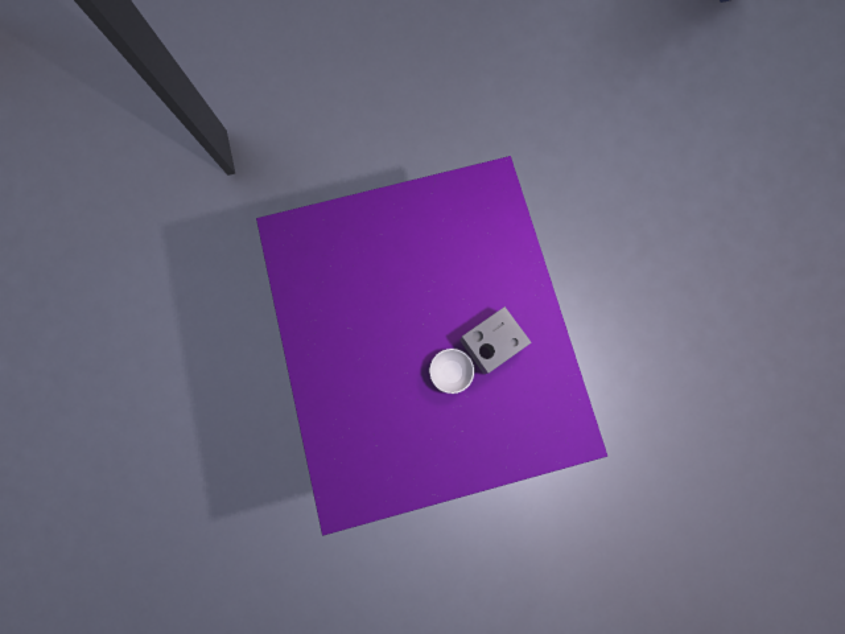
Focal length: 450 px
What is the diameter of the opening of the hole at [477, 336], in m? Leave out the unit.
0.026
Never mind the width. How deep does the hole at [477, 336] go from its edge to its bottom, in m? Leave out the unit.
0.014
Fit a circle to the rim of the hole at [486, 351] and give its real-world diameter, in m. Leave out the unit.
0.037
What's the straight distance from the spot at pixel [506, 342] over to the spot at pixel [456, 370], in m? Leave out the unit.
0.145
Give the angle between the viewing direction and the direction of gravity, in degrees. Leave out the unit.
10
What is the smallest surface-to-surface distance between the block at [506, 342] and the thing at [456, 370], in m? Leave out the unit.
0.011
